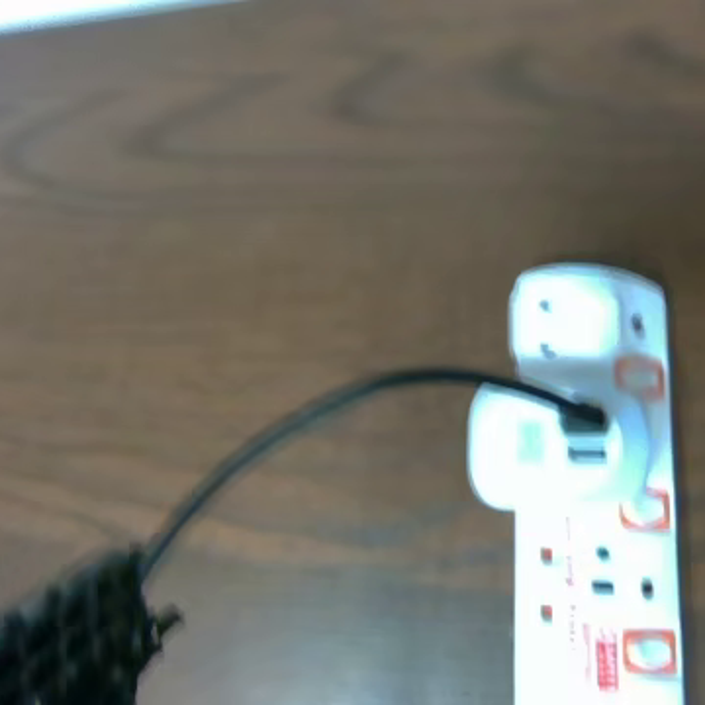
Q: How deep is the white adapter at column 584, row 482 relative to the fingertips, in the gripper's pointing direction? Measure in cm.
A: 12.3 cm
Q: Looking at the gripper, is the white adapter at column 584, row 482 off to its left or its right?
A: right
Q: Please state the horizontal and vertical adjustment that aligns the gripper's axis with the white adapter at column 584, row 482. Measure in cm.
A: 5.4 cm right, then 7.2 cm down
